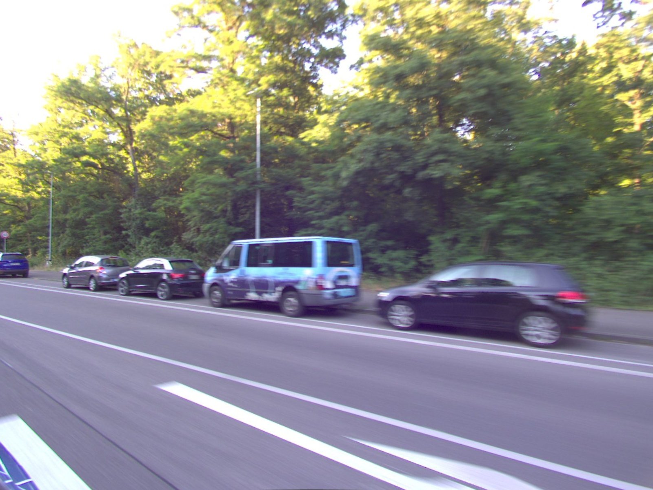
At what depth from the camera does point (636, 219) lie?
40.0ft

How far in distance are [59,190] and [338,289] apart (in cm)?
3651

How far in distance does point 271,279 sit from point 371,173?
7264 mm

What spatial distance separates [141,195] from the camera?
28.0 m

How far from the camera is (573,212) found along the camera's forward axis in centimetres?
1612

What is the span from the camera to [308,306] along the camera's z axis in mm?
10523

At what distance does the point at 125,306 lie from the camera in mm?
12228

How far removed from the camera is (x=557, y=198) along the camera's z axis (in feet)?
46.9

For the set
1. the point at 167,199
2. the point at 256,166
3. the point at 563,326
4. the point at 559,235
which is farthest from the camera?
the point at 167,199

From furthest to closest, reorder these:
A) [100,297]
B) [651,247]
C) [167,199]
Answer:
[167,199] → [100,297] → [651,247]

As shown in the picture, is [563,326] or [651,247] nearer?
[563,326]

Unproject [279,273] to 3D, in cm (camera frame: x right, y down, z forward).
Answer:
(-120, 71, 1036)

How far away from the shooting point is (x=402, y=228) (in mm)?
17827

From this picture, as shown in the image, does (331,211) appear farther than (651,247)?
Yes

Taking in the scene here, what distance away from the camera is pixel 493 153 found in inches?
519

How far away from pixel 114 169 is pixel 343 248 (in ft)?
84.7

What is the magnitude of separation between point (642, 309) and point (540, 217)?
143 inches

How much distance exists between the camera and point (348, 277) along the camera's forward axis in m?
10.5

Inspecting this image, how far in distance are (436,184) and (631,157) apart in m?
8.27

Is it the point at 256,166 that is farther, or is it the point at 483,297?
the point at 256,166

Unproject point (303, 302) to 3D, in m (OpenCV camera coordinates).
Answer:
(-0.55, 1.37, 9.88)

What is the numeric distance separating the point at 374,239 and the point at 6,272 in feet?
77.1

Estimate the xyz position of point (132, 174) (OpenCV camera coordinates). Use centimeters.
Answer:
(-1688, -597, 3487)
